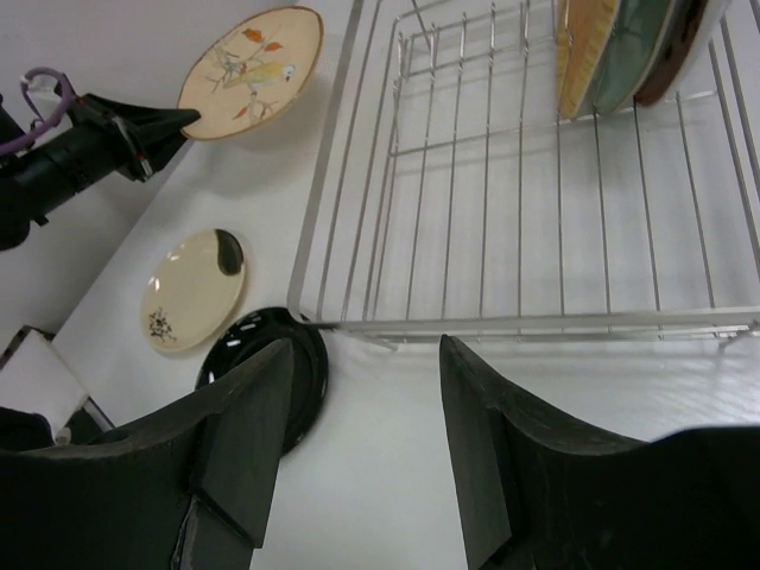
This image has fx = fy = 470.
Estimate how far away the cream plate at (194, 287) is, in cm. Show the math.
Real span ≈ 14.9 cm
Opposite edges: (153, 346), (232, 236)
Span in the image = √((232 − 153)² + (346 − 236)²) = 135 px
Depth = focal length × real span ÷ span in the image = 470 × 14.9 ÷ 135 = 51.9 cm
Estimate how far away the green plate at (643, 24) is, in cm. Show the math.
Real span ≈ 3.1 cm
Opposite edges: (608, 43), (655, 62)
Span in the image = √((655 − 608)² + (62 − 43)²) = 51 px
Depth = focal length × real span ÷ span in the image = 470 × 3.1 ÷ 51 = 28.6 cm
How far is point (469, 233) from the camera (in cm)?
42.1
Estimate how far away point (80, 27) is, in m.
0.56
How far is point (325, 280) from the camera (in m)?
0.47
